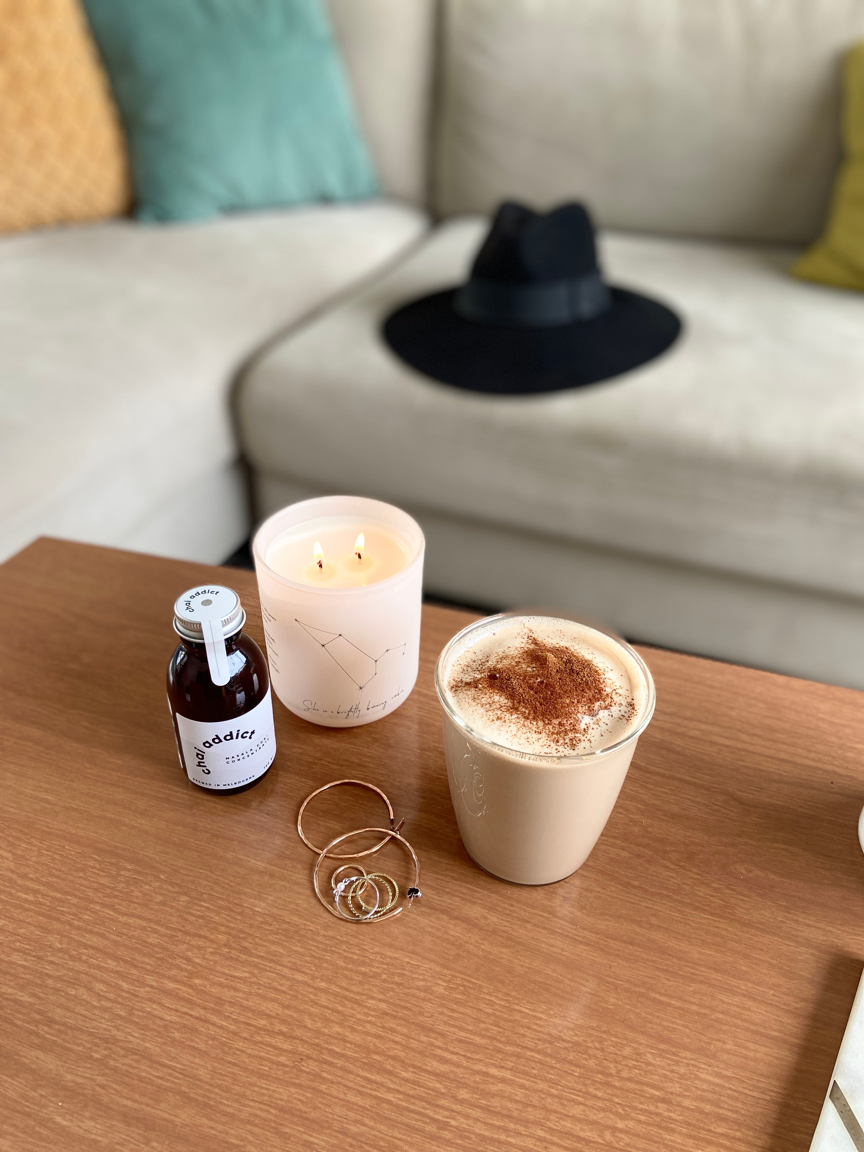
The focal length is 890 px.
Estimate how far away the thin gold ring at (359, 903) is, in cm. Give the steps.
Edges: (347, 894), (398, 894)
Physical size: about 2.8 cm
Size in the image = 398 - 347 = 51 px
Distance from the camera = focal length * physical size / size in the image = 890 * 2.8 / 51 = 48.9 cm
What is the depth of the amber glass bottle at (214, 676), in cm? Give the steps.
Edges: (205, 585), (229, 791)
Physical size: about 11.4 cm
Size in the image = sqrt((229 - 205)^2 + (791 - 585)^2) = 207 px
Distance from the camera = focal length * physical size / size in the image = 890 * 11.4 / 207 = 49.0 cm
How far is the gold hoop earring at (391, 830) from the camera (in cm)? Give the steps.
Edges: (296, 820), (403, 820)
Physical size: about 6.3 cm
Size in the image = 403 - 296 = 107 px
Distance from the camera = focal length * physical size / size in the image = 890 * 6.3 / 107 = 52.4 cm
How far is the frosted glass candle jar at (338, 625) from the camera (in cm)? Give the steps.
Edges: (340, 496), (340, 727)
Physical size: about 14.4 cm
Size in the image = 727 - 496 = 231 px
Distance from the camera = focal length * physical size / size in the image = 890 * 14.4 / 231 = 55.5 cm
